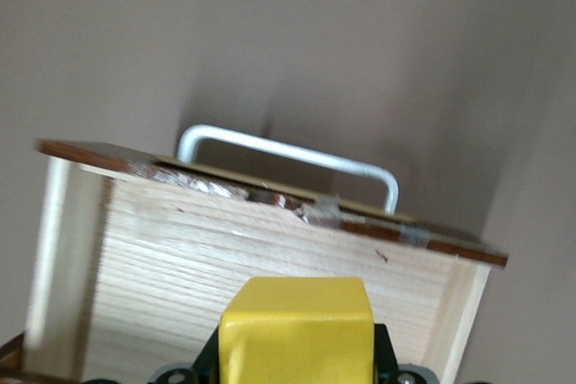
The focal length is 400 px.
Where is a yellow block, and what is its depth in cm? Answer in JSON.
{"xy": [294, 335], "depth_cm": 12.8}
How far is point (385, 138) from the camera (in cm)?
43.4
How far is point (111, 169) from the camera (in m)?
0.260
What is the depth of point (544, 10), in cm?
40.5
